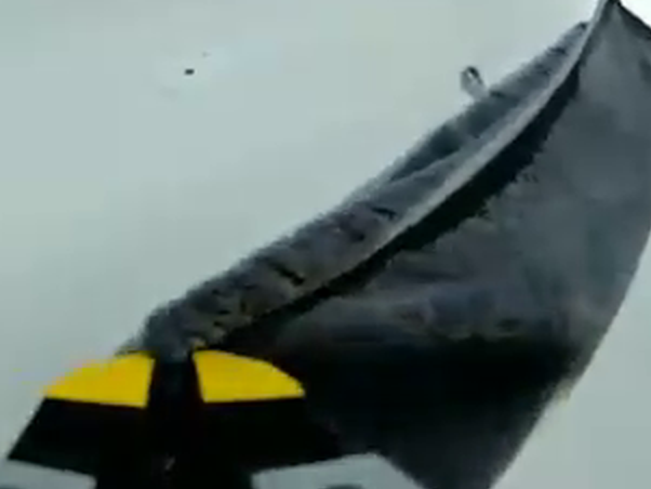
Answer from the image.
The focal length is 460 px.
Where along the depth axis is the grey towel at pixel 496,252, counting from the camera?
9.0 in
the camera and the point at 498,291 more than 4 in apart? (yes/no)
yes
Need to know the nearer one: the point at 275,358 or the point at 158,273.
the point at 275,358
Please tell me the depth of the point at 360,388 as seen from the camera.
6.7 in
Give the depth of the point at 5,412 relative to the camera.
6.3 in
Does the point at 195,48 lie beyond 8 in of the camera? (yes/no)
yes
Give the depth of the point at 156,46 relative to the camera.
15.1 in
